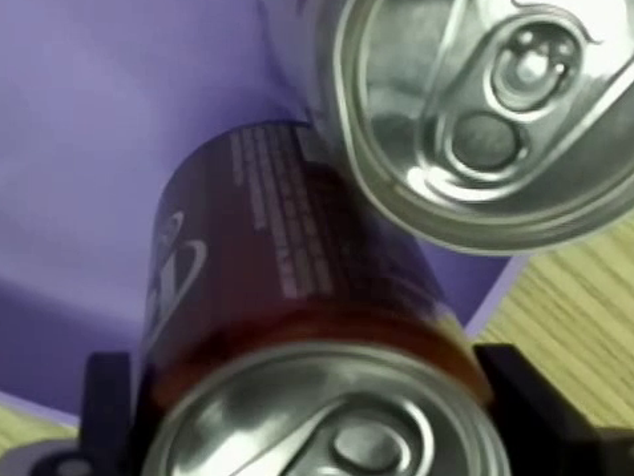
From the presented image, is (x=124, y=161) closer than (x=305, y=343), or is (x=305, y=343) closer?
(x=305, y=343)

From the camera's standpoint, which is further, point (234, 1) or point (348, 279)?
point (234, 1)

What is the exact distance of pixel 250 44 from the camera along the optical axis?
0.24 metres

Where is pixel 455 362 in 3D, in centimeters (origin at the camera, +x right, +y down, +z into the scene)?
(1.9, 1.8, 14.3)

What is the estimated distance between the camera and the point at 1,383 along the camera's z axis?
23.8 cm

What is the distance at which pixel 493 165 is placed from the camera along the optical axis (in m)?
0.14

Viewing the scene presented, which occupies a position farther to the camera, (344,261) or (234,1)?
(234,1)

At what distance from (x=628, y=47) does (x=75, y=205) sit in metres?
0.15

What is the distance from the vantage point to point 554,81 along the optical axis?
142 millimetres

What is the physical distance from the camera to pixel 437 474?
14.4 centimetres

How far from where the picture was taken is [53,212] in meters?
0.25

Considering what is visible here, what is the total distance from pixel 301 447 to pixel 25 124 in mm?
137

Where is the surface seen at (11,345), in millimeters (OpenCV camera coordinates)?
(-81, 28, 249)

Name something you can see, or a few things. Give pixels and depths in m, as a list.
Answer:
- red can (322, 416): 0.141 m
- silver can (527, 57): 0.140 m
- purple plate (9, 71): 0.237 m

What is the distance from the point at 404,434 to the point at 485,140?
43mm

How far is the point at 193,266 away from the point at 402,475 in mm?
49

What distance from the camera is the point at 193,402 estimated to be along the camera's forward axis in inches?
5.43

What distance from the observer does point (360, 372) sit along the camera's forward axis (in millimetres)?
139
